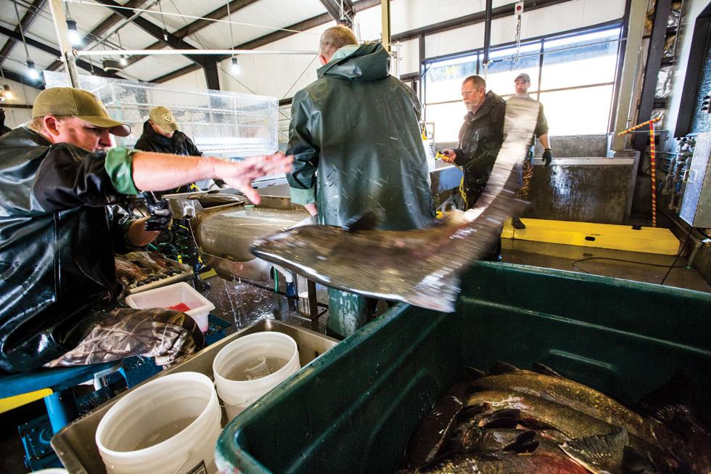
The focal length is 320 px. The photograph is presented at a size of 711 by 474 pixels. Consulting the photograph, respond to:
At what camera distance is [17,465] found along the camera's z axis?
5.57 ft

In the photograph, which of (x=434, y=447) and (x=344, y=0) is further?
(x=344, y=0)

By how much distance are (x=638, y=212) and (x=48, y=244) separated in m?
7.83

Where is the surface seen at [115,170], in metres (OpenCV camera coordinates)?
(-0.81, -0.23, 1.08)

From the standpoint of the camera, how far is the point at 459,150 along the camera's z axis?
3539 millimetres

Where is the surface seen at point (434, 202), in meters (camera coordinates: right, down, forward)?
(1.00, -0.44, 4.02)

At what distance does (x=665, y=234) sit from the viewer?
157 inches

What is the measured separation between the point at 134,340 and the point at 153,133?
3427 millimetres

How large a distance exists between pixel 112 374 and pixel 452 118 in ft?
33.1

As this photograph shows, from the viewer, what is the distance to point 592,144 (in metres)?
7.37

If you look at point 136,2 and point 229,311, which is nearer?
point 229,311

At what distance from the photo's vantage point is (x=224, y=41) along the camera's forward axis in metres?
11.8

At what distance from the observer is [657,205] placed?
5312 millimetres

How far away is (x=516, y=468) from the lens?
0.78m

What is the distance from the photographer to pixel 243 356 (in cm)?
141

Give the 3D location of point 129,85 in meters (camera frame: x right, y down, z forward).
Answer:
(-3.69, -2.48, 5.22)

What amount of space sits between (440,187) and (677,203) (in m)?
2.95

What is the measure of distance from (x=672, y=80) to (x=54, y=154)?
858cm

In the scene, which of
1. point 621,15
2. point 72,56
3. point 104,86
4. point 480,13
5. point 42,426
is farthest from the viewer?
point 480,13

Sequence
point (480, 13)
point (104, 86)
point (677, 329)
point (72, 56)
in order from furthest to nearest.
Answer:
1. point (480, 13)
2. point (104, 86)
3. point (72, 56)
4. point (677, 329)

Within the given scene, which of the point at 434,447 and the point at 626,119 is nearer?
the point at 434,447

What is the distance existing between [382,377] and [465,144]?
327cm

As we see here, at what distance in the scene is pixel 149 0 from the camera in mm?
9094
